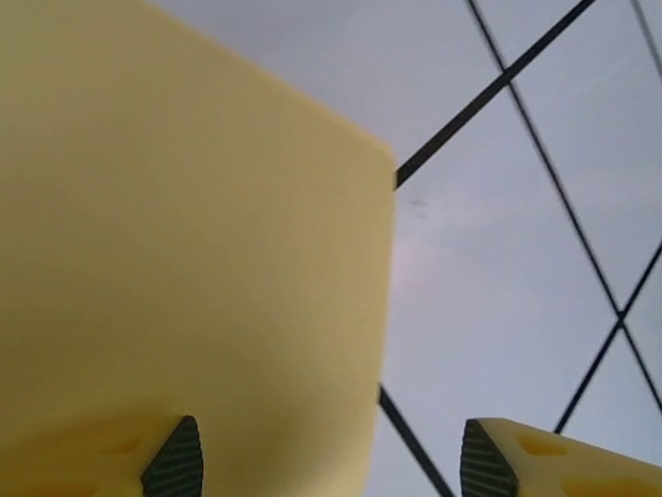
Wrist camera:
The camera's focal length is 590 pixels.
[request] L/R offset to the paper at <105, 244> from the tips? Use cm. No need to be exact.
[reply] left 4
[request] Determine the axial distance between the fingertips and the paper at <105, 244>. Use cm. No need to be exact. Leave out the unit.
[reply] 3
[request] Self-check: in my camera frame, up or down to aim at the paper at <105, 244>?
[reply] up
